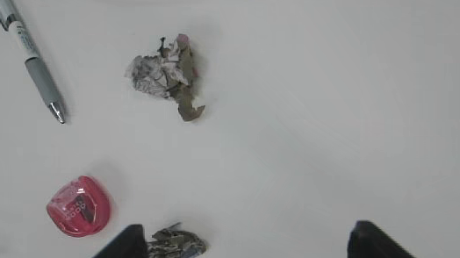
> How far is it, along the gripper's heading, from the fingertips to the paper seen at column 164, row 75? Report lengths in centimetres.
21.5 cm
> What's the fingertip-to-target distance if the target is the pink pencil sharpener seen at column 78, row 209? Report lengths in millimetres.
225 mm
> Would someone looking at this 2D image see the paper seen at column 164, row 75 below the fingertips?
no
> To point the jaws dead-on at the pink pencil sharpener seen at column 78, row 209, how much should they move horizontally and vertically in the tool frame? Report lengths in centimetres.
11.6 cm left; 9.6 cm down
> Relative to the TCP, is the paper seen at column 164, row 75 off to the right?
no
